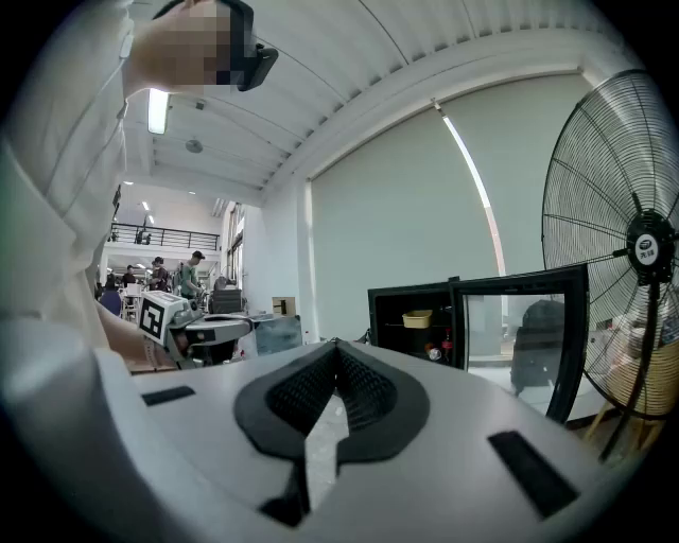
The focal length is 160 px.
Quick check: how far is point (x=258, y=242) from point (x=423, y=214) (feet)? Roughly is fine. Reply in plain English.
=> My estimate is 9 ft.
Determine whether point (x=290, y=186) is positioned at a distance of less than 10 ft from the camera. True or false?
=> true
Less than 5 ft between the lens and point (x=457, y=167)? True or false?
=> true
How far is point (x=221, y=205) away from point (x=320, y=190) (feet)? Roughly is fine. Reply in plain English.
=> About 21 ft, straight-line.
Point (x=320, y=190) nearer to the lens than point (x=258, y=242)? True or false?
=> true
